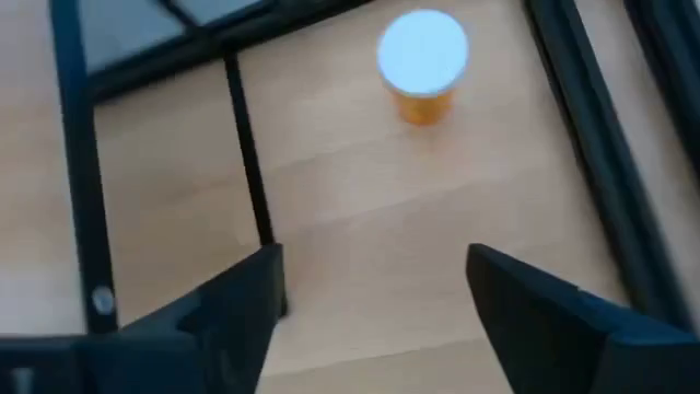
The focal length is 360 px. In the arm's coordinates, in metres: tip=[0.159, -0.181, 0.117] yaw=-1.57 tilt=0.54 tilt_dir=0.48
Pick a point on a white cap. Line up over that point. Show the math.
White cap: at (423, 44)
Going straight down, the gripper lands at: (416, 244)
Error right in the image ≈ 0.010 m
Error up in the image ≈ 0.102 m
Image right, in the arm's axes = (cos(yaw), sin(yaw)) = (cos(-1.57), sin(-1.57)) = (0.001, -1.000)
Image up, in the arm's axes = (-sin(yaw), cos(yaw)) = (1.000, 0.001)
Move = error right * image right + error up * image up = 0.010 * (0.001, -1.000) + 0.102 * (1.000, 0.001) = (0.102, -0.010) m
New position = tip + move = (0.159, -0.181) + (0.102, -0.010) = (0.261, -0.191) m
Length of the move = sqrt(0.102^2 + (-0.010)^2) = 0.102 m
Lined up before moving (within 0.02 m)? 0.102 >= 0.02, so no
